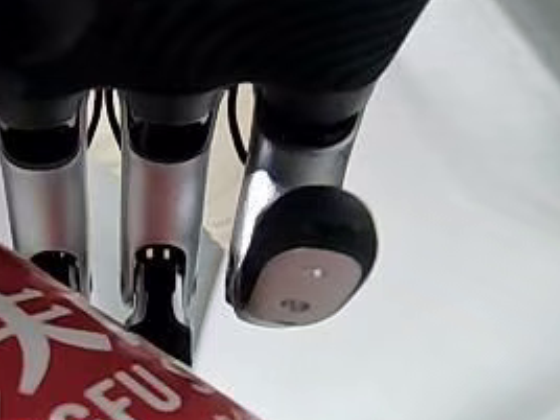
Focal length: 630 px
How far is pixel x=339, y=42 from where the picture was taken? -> Approximately 8.1 cm.
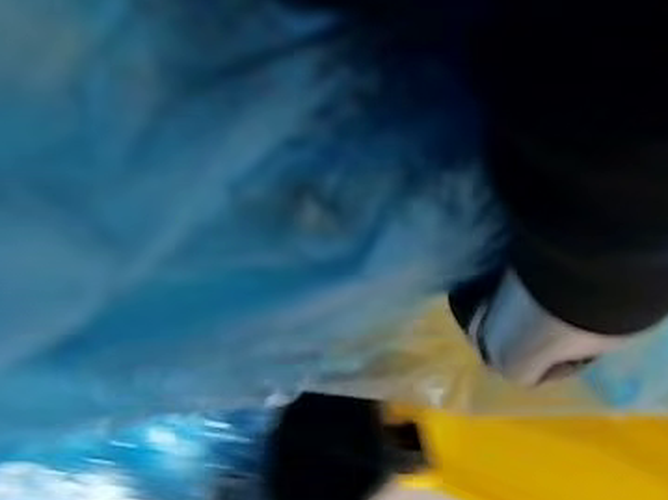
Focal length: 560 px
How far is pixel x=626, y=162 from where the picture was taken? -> Approximately 5.2 cm.
